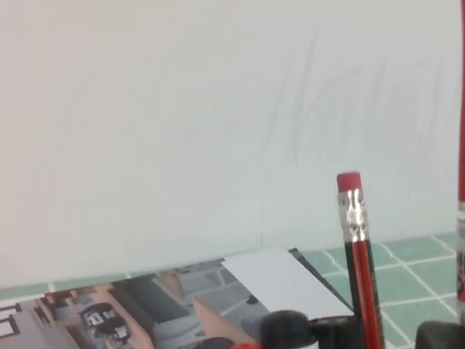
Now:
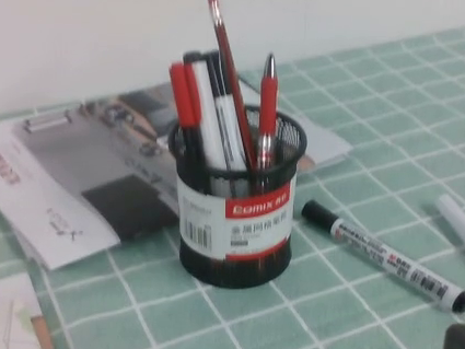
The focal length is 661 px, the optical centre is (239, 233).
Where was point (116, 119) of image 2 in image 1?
[98, 334]
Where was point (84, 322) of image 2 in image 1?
out of view
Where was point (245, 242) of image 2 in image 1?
out of view
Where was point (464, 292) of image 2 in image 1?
out of view
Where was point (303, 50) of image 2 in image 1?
[404, 231]
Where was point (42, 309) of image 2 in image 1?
out of view
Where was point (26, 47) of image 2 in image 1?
out of view
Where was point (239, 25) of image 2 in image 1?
[315, 189]
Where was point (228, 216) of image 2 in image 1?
out of view
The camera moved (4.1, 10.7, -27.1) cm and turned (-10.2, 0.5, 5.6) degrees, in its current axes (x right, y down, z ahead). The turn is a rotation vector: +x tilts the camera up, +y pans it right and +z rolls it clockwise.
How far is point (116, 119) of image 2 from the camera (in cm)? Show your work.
Match in image 1: (98, 334)
Lens distortion: small
Corrected for the turn = (98, 334) rotated by (10.2, -0.5, -5.6) degrees = (99, 229)
Parallax in y = 229 - 119 = 110 px
Pixels from centre = 229 - 233 = -4 px
Depth = (focal length · move down - pixels from centre · move ahead) / parallax = (661 · 10.7 - (-4) · (-27.1)) / 110 = (7072.7 - 108.4) / 110 = 6964.3 / 110 = 63.3 cm
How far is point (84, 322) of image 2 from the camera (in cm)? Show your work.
Match in image 1: out of view, so can't triangulate
Depth ≈ 43.4 cm
